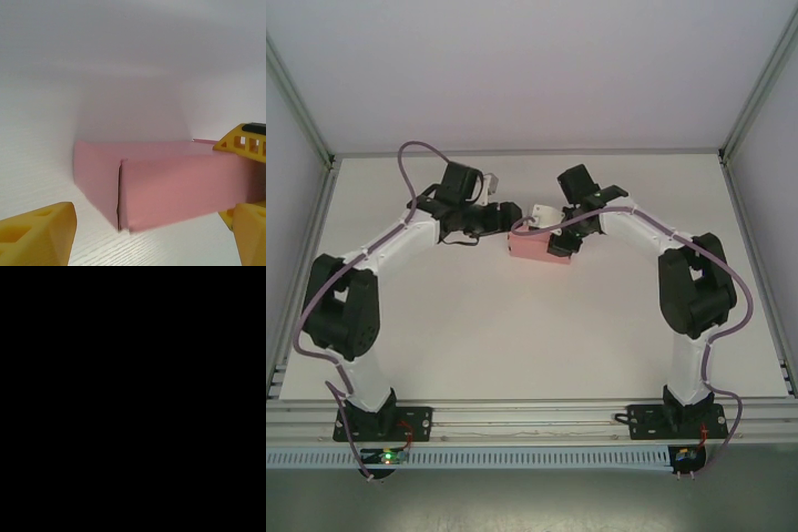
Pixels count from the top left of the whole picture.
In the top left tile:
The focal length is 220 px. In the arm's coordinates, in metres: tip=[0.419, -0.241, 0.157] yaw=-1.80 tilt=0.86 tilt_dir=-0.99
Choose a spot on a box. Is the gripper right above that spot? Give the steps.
Box: pixel (184, 183)
Going straight down, the gripper lands at: (121, 201)
Gap right in the image ≈ 0.040 m
Gap up in the image ≈ 0.007 m
Image right, in the arm's axes = (cos(yaw), sin(yaw)) = (cos(-1.80), sin(-1.80)) = (-0.227, -0.974)
Image up, in the arm's axes = (-sin(yaw), cos(yaw)) = (0.974, -0.227)
Move = gap right · image right + gap up · image up = 0.040 · (-0.227, -0.974) + 0.007 · (0.974, -0.227) = (-0.002, -0.041) m
New position = tip + move = (0.419, -0.241) + (-0.002, -0.041) = (0.417, -0.282) m
Distance to move = √((-0.002)² + (-0.041)²) = 0.041 m
Lined up (within 0.02 m)? 0.041 ≥ 0.02, so no
